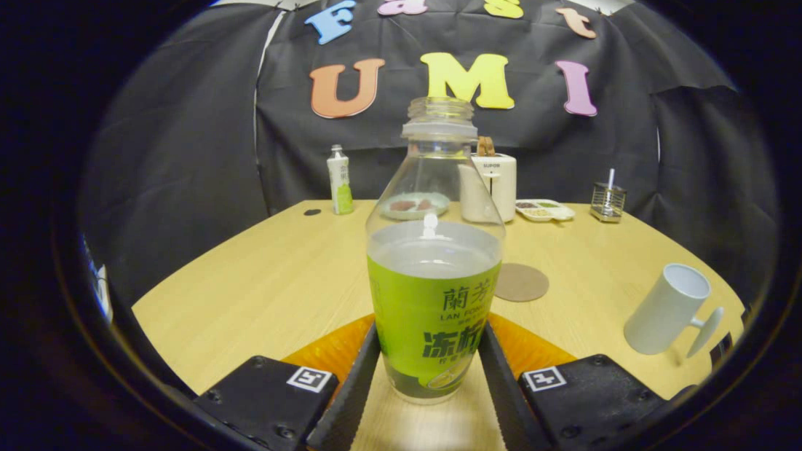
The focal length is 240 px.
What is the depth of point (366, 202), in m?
0.72
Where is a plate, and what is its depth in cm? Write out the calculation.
Position in the image: (437, 199)
Edge pixels: (380, 206), (447, 206)
Span in pixels = 447 - 380 = 67 px
True span ≈ 2.6 cm
Distance from the camera = focal length × true span / span in pixels = 240 × 2.6 / 67 = 9.3 cm
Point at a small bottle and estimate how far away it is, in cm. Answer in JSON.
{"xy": [343, 205], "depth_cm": 58.9}
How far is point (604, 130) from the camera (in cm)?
69.3
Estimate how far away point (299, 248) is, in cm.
39.7
